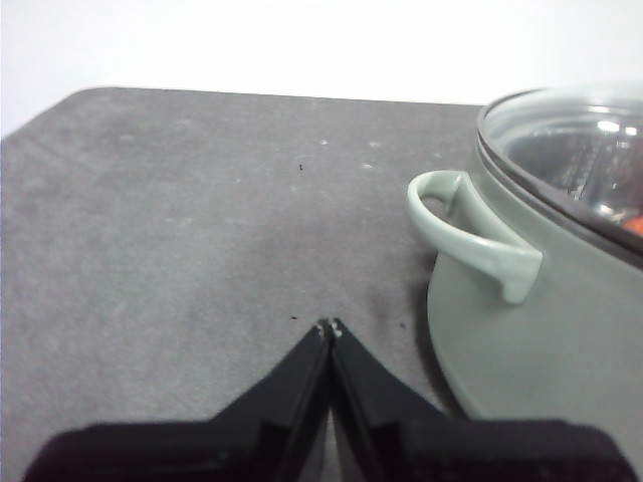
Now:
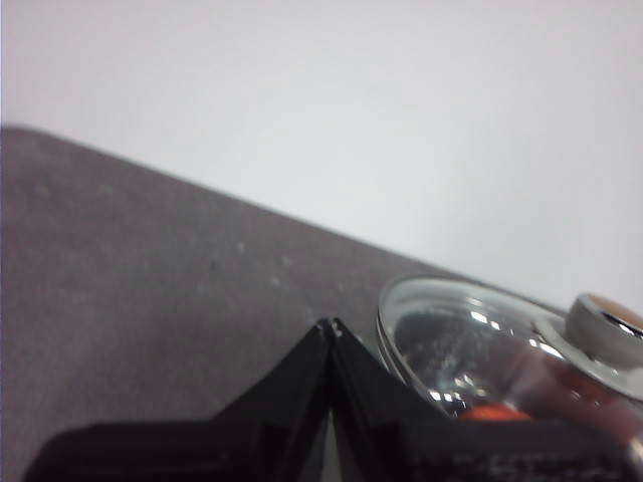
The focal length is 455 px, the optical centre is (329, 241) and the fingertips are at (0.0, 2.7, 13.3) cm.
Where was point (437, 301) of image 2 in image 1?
[552, 119]
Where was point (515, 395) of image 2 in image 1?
out of view
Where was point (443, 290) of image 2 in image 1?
[555, 101]
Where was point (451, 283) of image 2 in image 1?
[561, 90]
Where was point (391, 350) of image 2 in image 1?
[506, 170]
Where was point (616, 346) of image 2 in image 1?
out of view
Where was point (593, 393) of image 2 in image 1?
out of view
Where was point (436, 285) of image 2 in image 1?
[543, 97]
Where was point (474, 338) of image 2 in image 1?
[608, 154]
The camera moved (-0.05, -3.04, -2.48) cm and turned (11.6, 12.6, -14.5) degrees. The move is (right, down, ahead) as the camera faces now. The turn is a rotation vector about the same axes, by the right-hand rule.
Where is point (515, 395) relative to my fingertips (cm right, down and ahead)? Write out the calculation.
Same point in image 1: out of view, so can't triangulate
Depth ≈ 33.8 cm
Right of the camera = (x − centre x) × depth ÷ focal length = (515 − 329) × 33.8 ÷ 455 = 13.8 cm
Down from the camera = (y − centre y) × depth ÷ focal length = (395 − 241) × 33.8 ÷ 455 = 11.4 cm
From the fingertips = (right, down, depth) − fingertips = (13.8, 11.4, 33.8) − (0.0, 2.7, 13.3) = (13.8, 8.7, 20.5) cm
Would closing now pinch that exact spot? no
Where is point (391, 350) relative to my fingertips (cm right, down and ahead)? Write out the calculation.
Same point in image 1: (506, 170)
Lens distortion: small
With the camera's turn undone = (506, 170) rotated by (-11.6, -12.6, 14.5) degrees = (399, 295)
Shift in y = 295 − 350 = -55 px
Pixels from centre = 295 − 241 = 54 px
Depth = (focal length × move down − pixels from centre × move ahead) ÷ shift = (455 × (-3.04) − 54 × (-2.48)) ÷ (-55) = (-1383.2 − (-133.92)) ÷ (-55) = -1249.28 ÷ (-55) = 22.7 cm
Right of the camera = (x − centre x) × depth ÷ focal length = (391 − 329) × 22.7 ÷ 455 = 3.1 cm
Down from the camera = (y − centre y) × depth ÷ focal length = (350 − 241) × 22.7 ÷ 455 = 5.4 cm
From the fingertips = (right, down, depth) − fingertips = (3.1, 5.4, 22.7) − (0.0, 2.7, 13.3) = (3.1, 2.7, 9.4) cm
Would closing now pinch that exact spot? no
